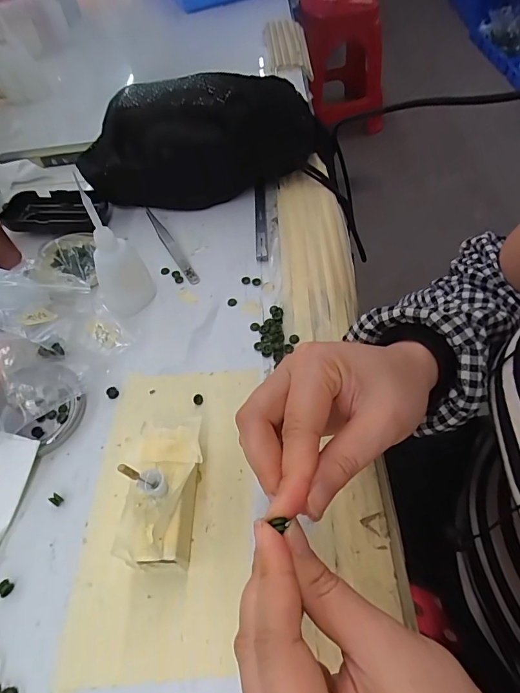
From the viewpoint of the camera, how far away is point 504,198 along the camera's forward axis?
5.609 feet

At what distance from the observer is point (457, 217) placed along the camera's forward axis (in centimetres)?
172.9

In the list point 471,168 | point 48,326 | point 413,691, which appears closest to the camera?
point 413,691

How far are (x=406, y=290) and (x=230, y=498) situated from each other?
1.645 meters

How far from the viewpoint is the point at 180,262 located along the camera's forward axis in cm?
40.8

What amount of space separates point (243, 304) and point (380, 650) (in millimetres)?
275

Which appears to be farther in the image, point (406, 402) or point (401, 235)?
point (401, 235)

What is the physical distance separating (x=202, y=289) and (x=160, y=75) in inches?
36.32

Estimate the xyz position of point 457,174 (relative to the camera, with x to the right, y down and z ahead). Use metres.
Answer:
(0.795, -0.693, 1.674)

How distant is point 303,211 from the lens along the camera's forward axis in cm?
43.5

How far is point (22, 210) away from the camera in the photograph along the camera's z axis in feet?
1.545

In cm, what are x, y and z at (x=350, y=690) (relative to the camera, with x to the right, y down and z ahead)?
(3.2, 12.2, 14.7)

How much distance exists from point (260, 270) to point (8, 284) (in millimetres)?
221

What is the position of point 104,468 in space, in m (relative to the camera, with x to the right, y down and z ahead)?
(-0.111, 0.087, 0.297)

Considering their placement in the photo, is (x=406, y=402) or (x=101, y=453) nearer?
(x=406, y=402)

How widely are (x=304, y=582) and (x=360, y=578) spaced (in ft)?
0.316

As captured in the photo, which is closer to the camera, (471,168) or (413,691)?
(413,691)

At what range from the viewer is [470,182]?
168.7 centimetres

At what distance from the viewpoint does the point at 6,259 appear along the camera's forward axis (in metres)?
0.422

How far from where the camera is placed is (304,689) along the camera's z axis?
0.450ft

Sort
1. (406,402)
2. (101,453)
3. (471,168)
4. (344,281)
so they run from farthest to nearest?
(471,168) → (344,281) → (101,453) → (406,402)

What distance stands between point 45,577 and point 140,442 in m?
0.100

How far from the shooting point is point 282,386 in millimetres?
214
